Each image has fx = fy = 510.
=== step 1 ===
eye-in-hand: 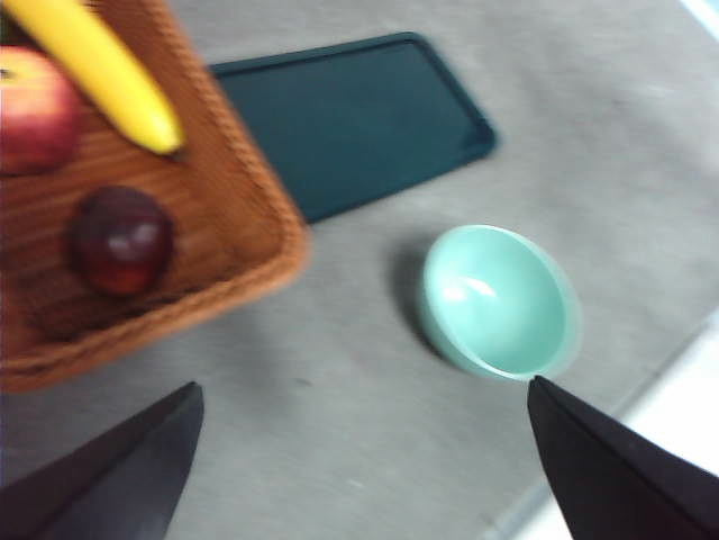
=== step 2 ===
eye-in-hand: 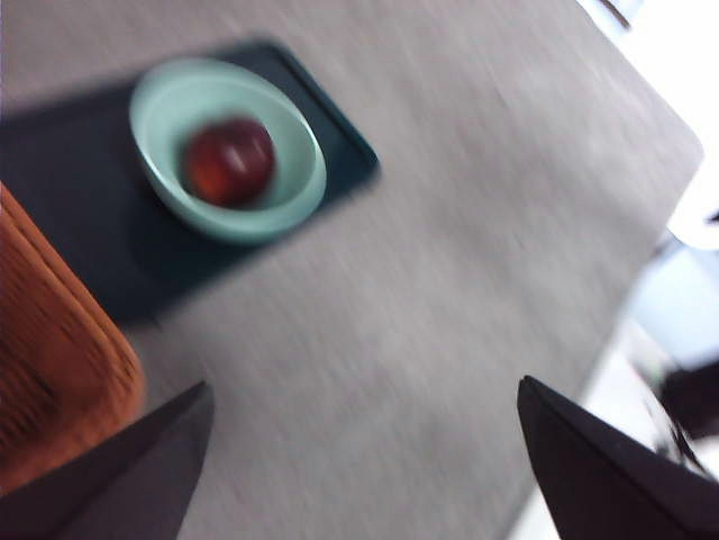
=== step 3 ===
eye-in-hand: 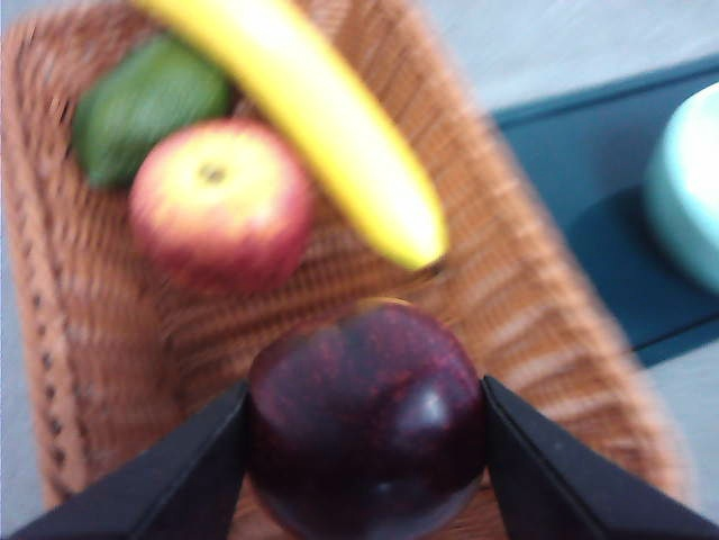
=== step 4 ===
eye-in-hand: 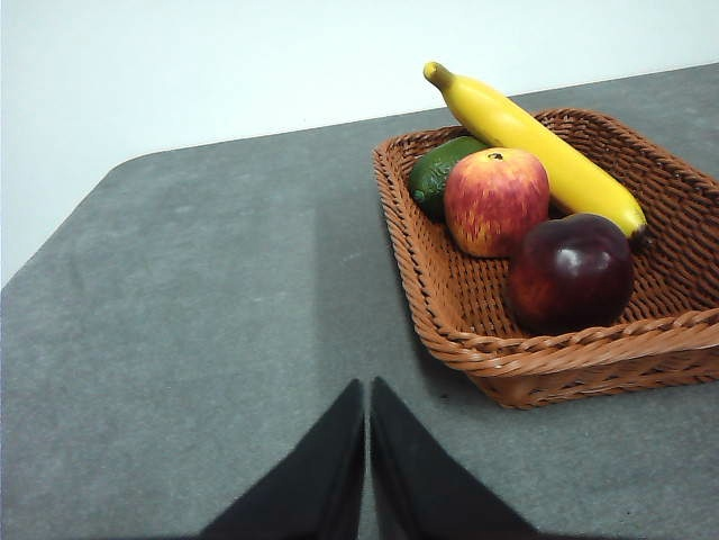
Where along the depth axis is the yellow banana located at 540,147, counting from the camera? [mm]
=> 373
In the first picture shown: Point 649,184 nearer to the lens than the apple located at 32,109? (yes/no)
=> No.
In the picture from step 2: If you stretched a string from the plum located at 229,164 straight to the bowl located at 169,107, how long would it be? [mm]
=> 59
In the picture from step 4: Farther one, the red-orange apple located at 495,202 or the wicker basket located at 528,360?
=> red-orange apple
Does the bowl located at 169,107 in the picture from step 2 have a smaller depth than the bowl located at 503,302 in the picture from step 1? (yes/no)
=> Yes.
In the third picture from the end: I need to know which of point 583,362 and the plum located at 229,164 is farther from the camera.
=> point 583,362
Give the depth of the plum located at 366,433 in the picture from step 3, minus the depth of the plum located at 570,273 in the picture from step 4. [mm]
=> -157
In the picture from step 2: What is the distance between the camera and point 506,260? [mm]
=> 495
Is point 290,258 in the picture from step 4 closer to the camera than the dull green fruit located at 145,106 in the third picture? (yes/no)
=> No.
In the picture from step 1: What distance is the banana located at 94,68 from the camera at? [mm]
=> 338
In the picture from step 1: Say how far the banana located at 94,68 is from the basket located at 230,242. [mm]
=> 143
